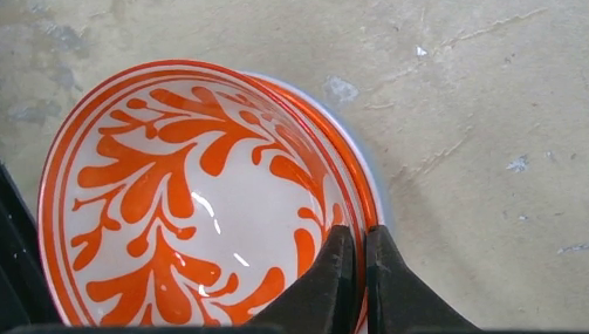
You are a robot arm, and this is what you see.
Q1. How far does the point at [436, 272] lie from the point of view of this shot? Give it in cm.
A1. roughly 21.4 centimeters

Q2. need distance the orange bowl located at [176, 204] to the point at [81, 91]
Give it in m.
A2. roughly 0.121 meters

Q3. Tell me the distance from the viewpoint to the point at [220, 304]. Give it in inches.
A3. roughly 7.9 inches

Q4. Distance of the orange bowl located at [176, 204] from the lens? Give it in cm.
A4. roughly 20.2 centimeters

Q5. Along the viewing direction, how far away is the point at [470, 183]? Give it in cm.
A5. roughly 20.9 centimeters

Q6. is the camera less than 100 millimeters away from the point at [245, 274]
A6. nope

